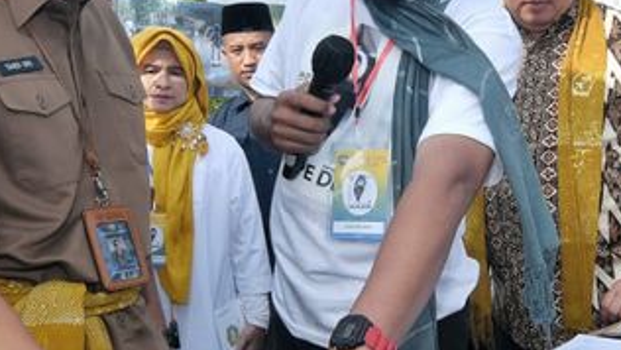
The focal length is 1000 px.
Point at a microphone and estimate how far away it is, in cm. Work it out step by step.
Location: (327, 85)
Endpoints: (291, 179), (342, 38)
Size in pixels = √((342 − 291)² + (179 − 38)²) = 150 px
True size ≈ 23.5 cm
Distance from the camera = focal length × true size ÷ size in pixels = 1000 × 23.5 ÷ 150 = 156.7 cm
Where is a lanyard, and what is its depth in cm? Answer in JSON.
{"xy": [77, 107], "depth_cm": 142.9}
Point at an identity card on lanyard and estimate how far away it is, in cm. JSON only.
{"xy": [362, 156], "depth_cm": 168.4}
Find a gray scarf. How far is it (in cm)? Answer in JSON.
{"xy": [509, 144], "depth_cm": 155.9}
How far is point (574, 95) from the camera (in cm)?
227.3
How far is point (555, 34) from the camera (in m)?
2.392
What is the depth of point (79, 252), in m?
1.372
